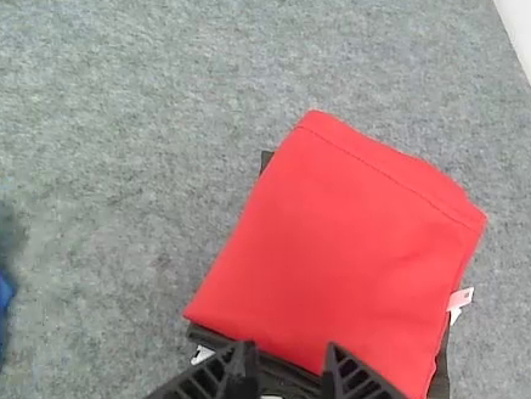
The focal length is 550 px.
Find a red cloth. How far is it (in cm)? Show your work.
Position in the image: (352, 242)
Edges: (245, 211), (449, 297)
Apparent span = √((449 − 245)² + (297 − 211)²) = 221 px
Real span ≈ 13.4 cm
Distance from the camera = focal length × real span / apparent span = 550 × 13.4 / 221 = 33.3 cm
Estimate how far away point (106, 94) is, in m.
0.387
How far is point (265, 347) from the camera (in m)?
0.304
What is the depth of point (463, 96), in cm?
49.4
